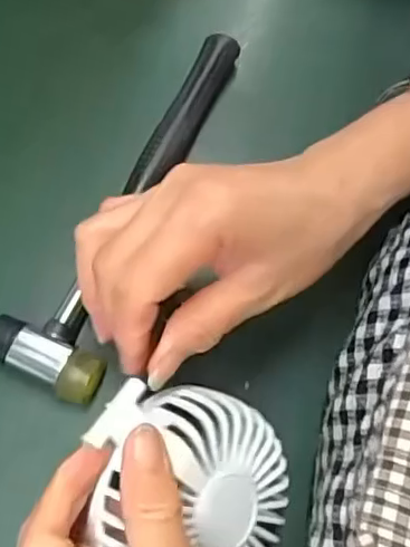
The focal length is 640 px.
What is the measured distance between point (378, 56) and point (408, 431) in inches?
13.50

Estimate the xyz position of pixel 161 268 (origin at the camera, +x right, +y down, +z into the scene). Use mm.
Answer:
(-16, -2, 240)

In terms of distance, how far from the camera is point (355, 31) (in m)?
0.46

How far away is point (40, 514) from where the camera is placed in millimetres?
240

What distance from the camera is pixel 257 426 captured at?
0.958 feet

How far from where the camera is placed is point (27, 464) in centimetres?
32.7

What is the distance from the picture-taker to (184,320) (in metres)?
0.27

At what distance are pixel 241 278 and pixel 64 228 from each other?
0.584ft

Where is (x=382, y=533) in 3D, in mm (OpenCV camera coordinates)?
(52, 75, 196)

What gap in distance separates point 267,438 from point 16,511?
128mm

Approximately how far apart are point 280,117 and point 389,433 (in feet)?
1.11

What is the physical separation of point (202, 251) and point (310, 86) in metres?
0.29

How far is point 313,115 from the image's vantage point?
0.50 meters

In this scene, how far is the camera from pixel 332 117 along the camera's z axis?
498 millimetres

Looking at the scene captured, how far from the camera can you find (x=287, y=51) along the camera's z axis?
18.39 inches

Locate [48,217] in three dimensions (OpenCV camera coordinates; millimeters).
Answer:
(-100, -37, 408)

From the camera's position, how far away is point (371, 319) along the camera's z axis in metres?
0.29
